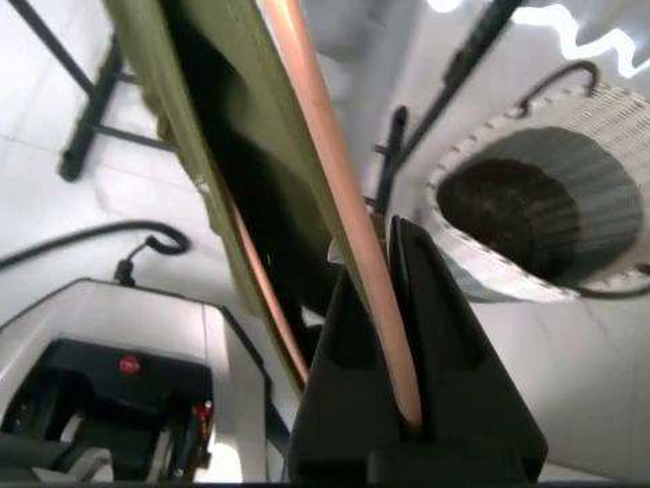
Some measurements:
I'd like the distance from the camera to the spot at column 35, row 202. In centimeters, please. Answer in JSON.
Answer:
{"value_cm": 99.8}
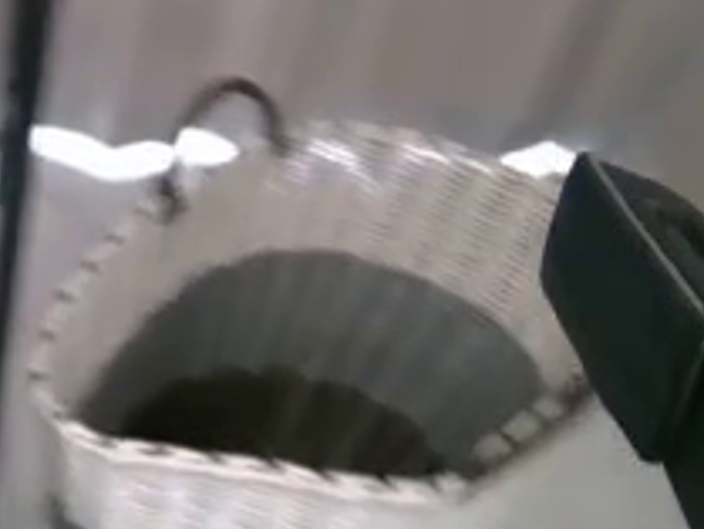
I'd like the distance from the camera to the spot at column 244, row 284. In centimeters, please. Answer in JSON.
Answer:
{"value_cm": 103.1}
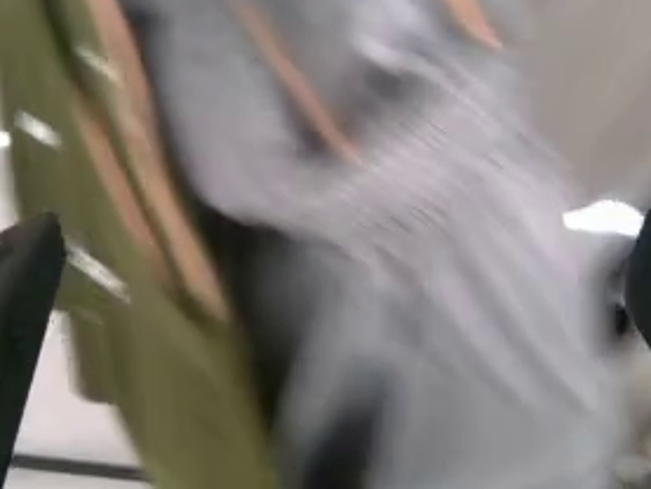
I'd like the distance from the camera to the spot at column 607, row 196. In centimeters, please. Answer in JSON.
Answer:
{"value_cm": 135.6}
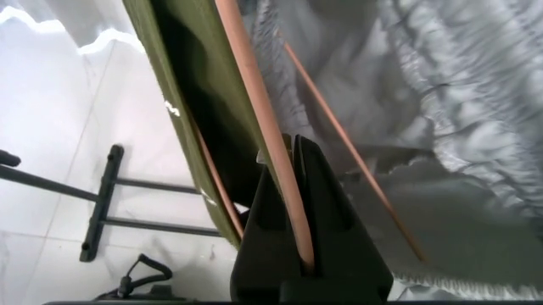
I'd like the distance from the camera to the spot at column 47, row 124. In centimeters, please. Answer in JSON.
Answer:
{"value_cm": 100.3}
